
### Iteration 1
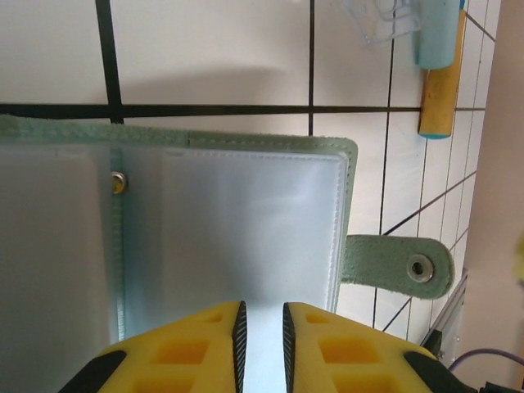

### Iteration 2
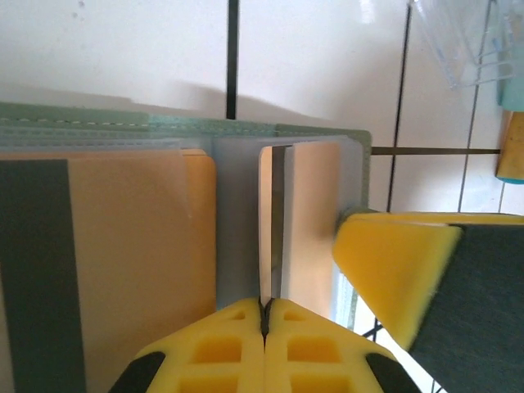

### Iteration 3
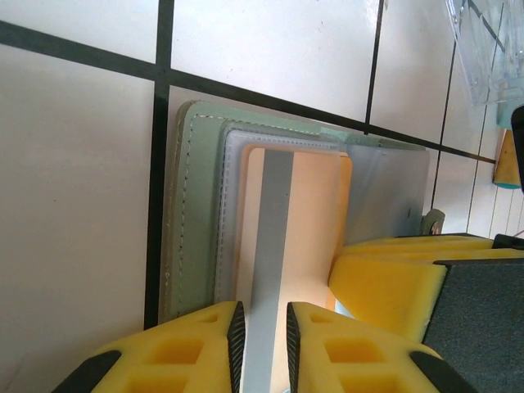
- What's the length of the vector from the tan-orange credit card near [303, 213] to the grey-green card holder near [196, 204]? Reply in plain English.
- Between the tan-orange credit card near [303, 213] and the grey-green card holder near [196, 204], the distance is 39 mm.
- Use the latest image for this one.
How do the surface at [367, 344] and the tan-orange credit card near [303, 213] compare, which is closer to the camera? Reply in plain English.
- Of the surface at [367, 344] and the tan-orange credit card near [303, 213], nearest the camera position is the surface at [367, 344].
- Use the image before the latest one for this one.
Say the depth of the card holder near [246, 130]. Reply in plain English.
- Measured from the camera, the card holder near [246, 130] is 104 mm away.
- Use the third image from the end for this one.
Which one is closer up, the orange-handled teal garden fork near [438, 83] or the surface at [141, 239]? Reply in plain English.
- Measured from the camera, the closer of the orange-handled teal garden fork near [438, 83] and the surface at [141, 239] is the surface at [141, 239].
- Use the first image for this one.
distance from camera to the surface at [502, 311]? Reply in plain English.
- Looking through the camera, the surface at [502, 311] is about 597 mm away.
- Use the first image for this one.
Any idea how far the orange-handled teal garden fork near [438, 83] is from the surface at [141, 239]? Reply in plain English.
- Straight-line distance, the orange-handled teal garden fork near [438, 83] to the surface at [141, 239]: 272 mm.
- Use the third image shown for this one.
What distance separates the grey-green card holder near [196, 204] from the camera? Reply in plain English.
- The grey-green card holder near [196, 204] sits 86 mm from the camera.
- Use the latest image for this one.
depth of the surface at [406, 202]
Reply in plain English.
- From where the picture was taken, the surface at [406, 202] is about 172 mm away.
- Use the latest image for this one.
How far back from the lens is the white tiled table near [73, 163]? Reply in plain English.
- From the look of it, the white tiled table near [73, 163] is 68 mm from the camera.
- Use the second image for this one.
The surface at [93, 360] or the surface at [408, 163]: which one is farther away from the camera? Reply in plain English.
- Checking the surface at [93, 360] against the surface at [408, 163], the farther from the camera turns out to be the surface at [408, 163].
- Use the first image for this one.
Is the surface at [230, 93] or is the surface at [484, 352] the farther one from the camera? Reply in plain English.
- Of the two, the surface at [230, 93] and the surface at [484, 352], the farther is the surface at [484, 352].
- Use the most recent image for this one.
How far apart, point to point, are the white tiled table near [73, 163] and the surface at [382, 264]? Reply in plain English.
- From the white tiled table near [73, 163] to the surface at [382, 264] it is 95 mm.
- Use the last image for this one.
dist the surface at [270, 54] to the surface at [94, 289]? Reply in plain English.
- The surface at [270, 54] and the surface at [94, 289] sit about 82 mm from each other.
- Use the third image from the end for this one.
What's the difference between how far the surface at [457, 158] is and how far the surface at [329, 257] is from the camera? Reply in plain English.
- Relative to the camera, the surface at [457, 158] is deeper than the surface at [329, 257] by 314 mm.
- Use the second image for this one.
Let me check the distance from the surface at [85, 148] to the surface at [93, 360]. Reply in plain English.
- The straight-line distance between the surface at [85, 148] and the surface at [93, 360] is 50 mm.
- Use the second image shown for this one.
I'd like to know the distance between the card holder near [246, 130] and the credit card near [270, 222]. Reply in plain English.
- Taking depth into account, the card holder near [246, 130] and the credit card near [270, 222] are 31 mm apart.
